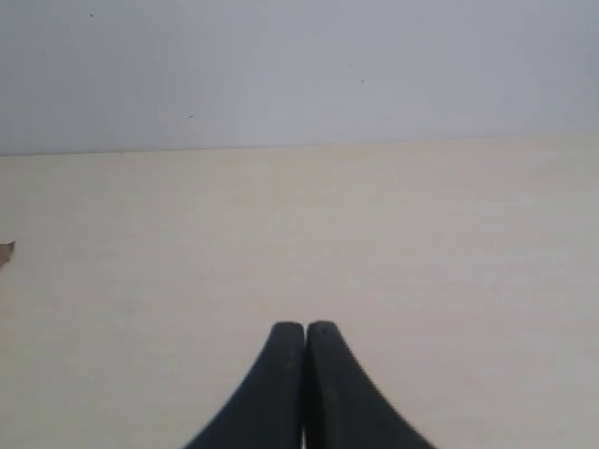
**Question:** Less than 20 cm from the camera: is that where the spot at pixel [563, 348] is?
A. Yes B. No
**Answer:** B.

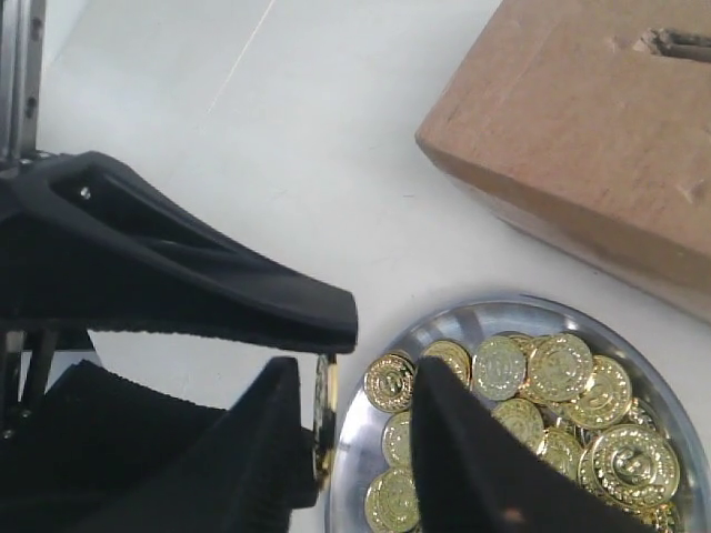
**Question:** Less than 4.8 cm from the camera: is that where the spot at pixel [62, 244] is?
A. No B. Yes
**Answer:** A.

